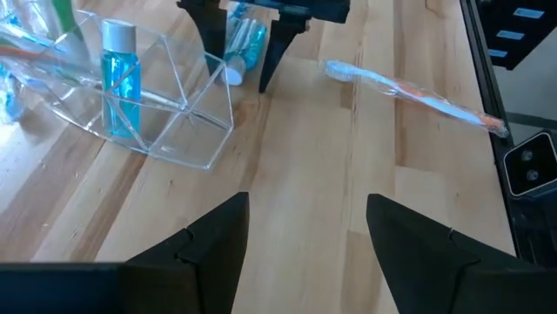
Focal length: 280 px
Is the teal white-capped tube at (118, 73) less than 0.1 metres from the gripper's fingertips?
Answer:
no
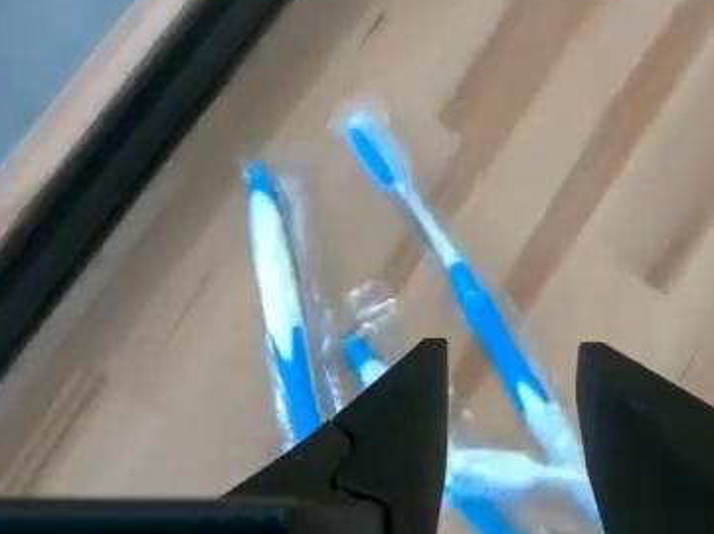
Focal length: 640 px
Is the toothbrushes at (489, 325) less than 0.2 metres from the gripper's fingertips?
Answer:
yes
